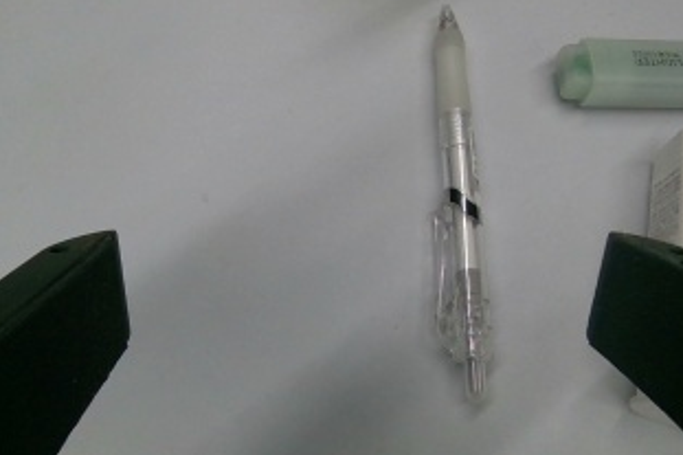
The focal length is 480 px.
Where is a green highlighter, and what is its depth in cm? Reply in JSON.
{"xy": [616, 73], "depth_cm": 16.7}
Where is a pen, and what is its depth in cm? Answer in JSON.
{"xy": [464, 324], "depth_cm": 15.0}
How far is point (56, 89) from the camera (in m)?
0.195
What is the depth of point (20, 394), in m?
0.062
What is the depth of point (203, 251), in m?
0.164
